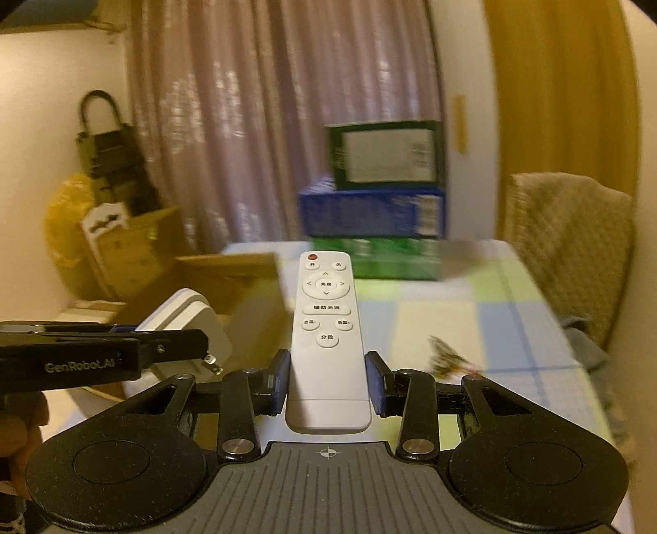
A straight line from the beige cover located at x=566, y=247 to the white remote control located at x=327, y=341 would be 782 mm long.
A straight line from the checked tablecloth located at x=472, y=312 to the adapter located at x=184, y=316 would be 470 mm long.
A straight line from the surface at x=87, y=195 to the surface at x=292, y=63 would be 1273 mm long.
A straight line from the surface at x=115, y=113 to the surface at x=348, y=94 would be 1571 mm long.
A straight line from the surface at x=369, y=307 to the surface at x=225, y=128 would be 1486 mm long.
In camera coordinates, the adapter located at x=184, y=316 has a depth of 184 mm.
